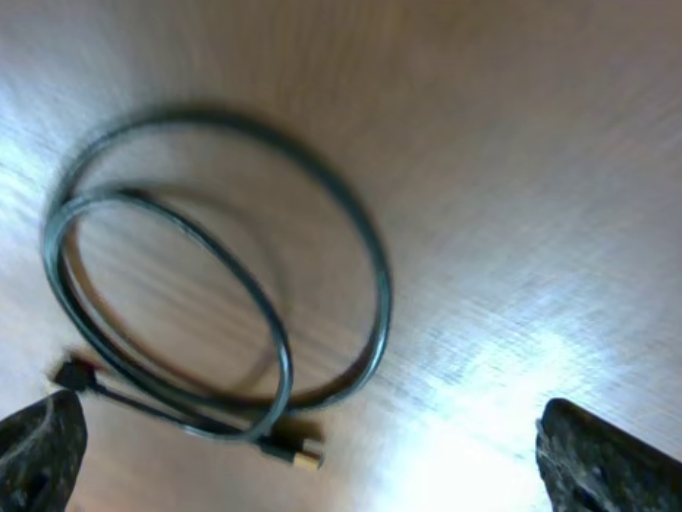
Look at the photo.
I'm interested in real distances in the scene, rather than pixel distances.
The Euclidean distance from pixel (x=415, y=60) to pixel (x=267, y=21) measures 1.9 in.
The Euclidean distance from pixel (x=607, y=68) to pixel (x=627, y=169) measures 1.2 in.
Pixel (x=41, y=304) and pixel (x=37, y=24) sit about 5.7 in from each other.
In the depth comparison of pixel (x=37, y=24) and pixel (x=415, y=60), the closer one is pixel (x=415, y=60).
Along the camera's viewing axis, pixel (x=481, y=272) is 6.8 in out.
